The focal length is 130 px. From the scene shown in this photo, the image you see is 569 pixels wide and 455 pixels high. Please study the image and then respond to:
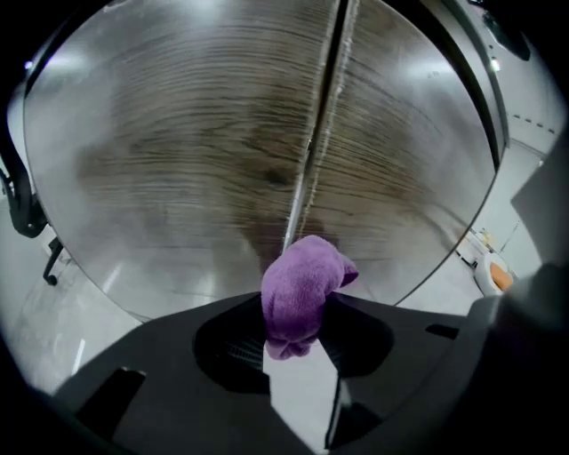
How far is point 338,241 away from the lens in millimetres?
107

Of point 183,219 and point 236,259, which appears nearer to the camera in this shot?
point 183,219

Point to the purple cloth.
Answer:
[300, 288]

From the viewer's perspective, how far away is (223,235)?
0.09 meters

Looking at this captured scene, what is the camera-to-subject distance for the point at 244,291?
0.429 ft

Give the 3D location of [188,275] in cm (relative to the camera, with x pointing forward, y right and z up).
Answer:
(10.9, -9.5, -4.9)

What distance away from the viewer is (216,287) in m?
0.12

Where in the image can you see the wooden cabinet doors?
(179, 159)

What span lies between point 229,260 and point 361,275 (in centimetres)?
14.7

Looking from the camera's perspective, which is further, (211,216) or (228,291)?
(228,291)

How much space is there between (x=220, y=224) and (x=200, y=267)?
54 millimetres

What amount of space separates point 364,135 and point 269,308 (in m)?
0.12

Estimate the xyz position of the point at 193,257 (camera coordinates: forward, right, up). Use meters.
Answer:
(0.097, -0.078, -0.026)

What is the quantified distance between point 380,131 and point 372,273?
0.15 metres

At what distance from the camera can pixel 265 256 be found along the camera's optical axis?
0.10 meters

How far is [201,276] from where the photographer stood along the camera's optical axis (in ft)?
0.37

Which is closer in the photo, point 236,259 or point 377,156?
point 377,156

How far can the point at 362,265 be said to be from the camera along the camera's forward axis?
13.3 cm

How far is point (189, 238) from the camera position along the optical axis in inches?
3.41
